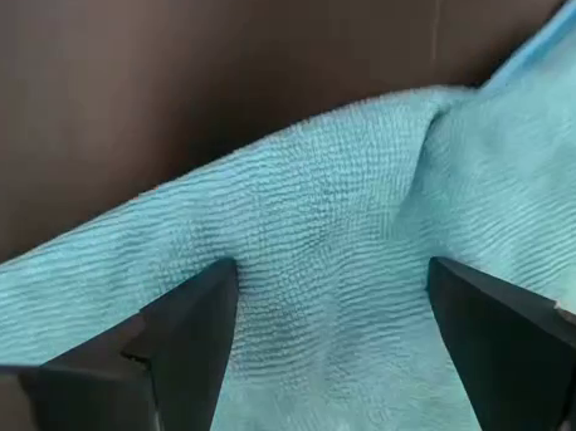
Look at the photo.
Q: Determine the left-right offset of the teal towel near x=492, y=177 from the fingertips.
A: Around 42 millimeters to the right.
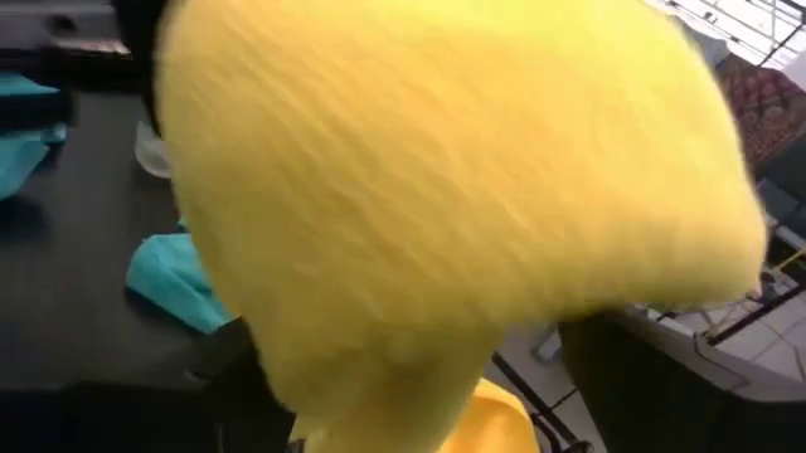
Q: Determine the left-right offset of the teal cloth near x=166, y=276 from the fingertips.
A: Around 231 millimeters to the left.
